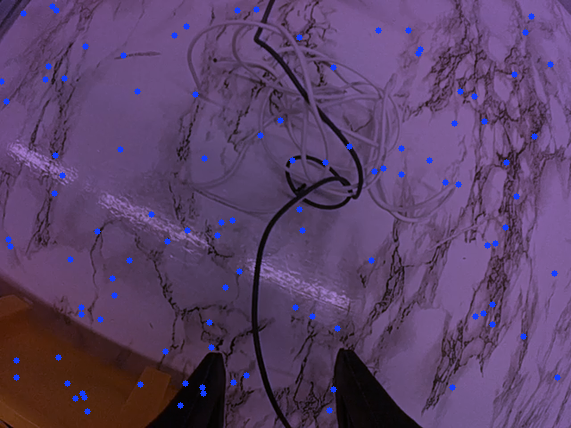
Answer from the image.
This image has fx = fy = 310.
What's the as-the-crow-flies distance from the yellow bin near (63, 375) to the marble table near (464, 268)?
Straight-line distance, the yellow bin near (63, 375) to the marble table near (464, 268): 9 in.
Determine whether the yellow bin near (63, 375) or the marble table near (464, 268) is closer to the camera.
In this photo, of the yellow bin near (63, 375) and the marble table near (464, 268), the one closer to the camera is the yellow bin.
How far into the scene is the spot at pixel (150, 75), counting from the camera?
Relative to the camera, the spot at pixel (150, 75) sits at a depth of 6 in.
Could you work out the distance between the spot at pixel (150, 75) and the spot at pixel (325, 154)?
Measured in 3D, the distance from the spot at pixel (150, 75) to the spot at pixel (325, 154) is 4 in.
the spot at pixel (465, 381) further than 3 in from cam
Yes
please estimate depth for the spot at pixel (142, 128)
The spot at pixel (142, 128) appears at a camera distance of 6 in.
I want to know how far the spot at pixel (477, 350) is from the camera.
Relative to the camera, the spot at pixel (477, 350) sits at a depth of 7 in.
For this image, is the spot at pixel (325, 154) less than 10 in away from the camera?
Yes
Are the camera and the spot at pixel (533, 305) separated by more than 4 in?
Yes
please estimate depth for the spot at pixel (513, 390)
The z-distance from the camera to the spot at pixel (513, 390) is 7 in.
